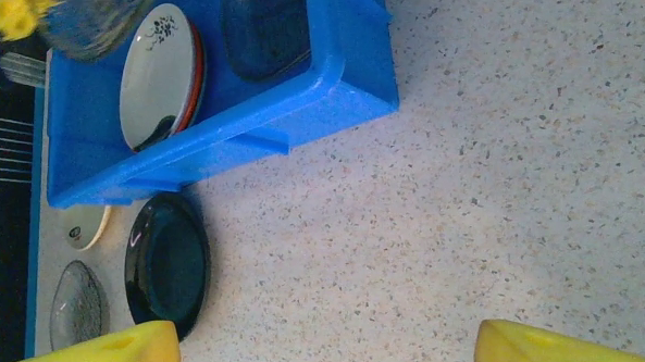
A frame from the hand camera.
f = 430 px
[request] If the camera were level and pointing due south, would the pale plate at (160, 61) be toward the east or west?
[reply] east
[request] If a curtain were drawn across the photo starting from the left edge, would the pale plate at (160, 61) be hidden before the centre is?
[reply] yes
